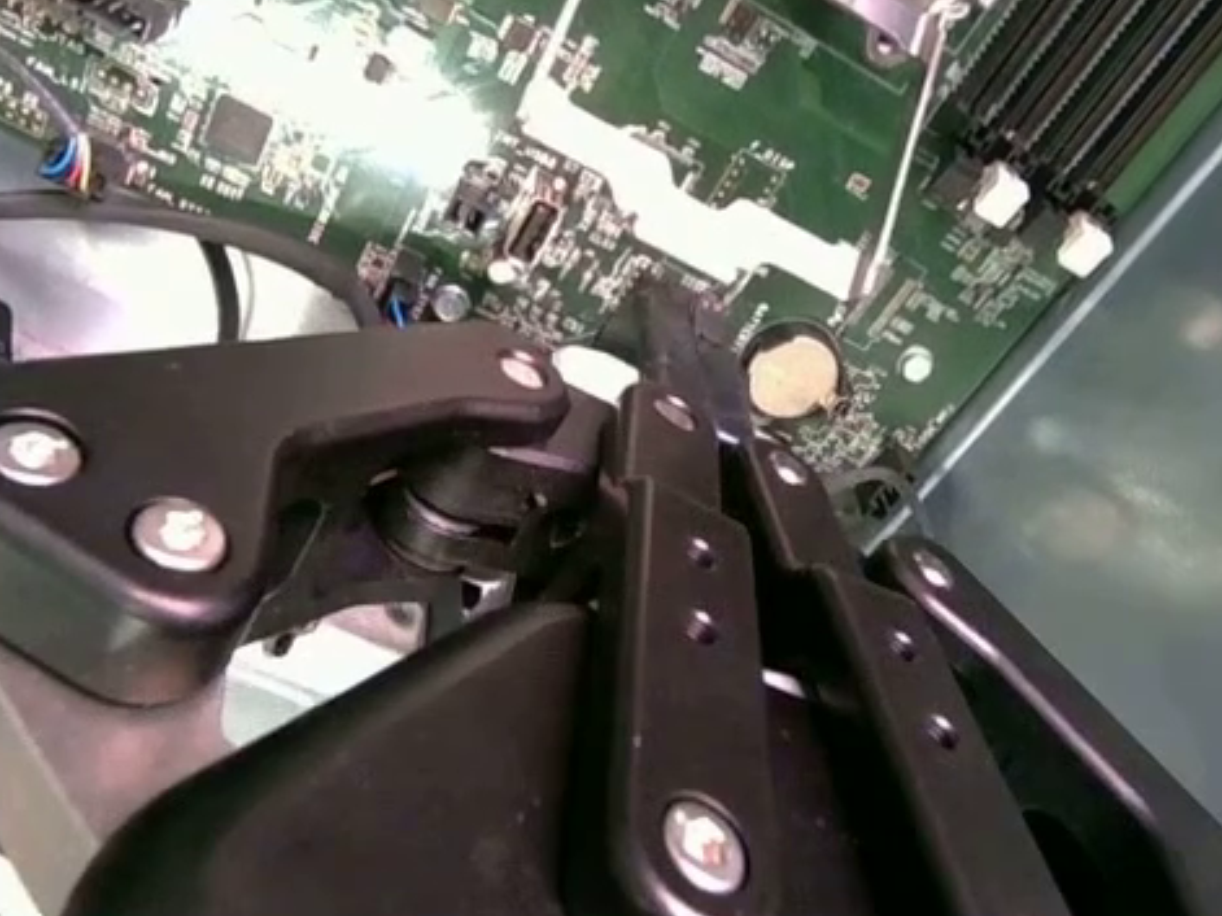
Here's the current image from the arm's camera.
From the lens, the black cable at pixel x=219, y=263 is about 215 mm away.
